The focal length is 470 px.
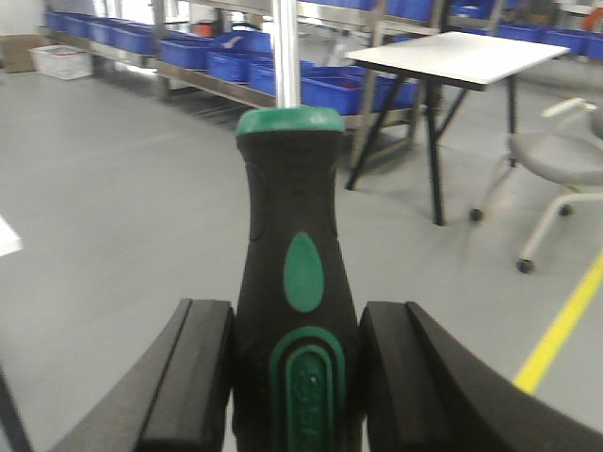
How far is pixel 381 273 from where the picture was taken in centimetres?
189.9

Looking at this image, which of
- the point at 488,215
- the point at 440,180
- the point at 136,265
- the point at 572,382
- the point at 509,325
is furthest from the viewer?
the point at 488,215

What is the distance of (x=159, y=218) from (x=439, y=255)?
4.222 ft

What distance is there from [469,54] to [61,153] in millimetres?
2368

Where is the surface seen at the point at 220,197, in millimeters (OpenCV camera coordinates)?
(-416, -70, 2421)

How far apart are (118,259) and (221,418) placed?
6.452 ft

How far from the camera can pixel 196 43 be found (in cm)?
377.9

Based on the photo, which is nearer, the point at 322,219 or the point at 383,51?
the point at 322,219

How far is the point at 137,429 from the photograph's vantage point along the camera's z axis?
0.069 metres

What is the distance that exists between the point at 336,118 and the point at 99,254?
202.3cm

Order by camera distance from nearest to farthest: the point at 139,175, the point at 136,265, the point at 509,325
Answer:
the point at 509,325 < the point at 136,265 < the point at 139,175

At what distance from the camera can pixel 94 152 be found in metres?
2.868

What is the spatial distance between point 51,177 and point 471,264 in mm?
2172

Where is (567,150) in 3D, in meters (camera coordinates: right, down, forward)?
(1.123, -0.256, 1.985)

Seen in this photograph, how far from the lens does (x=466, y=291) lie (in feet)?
5.959

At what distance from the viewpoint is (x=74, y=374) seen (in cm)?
139.8

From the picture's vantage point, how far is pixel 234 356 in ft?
0.321

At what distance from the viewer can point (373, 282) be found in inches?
72.74

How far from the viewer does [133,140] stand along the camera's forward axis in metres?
3.070

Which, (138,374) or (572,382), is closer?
(138,374)

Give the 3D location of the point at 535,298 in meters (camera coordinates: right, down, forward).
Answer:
(0.895, 0.334, 1.796)

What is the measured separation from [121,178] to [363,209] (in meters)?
1.327

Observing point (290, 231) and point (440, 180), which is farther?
point (440, 180)
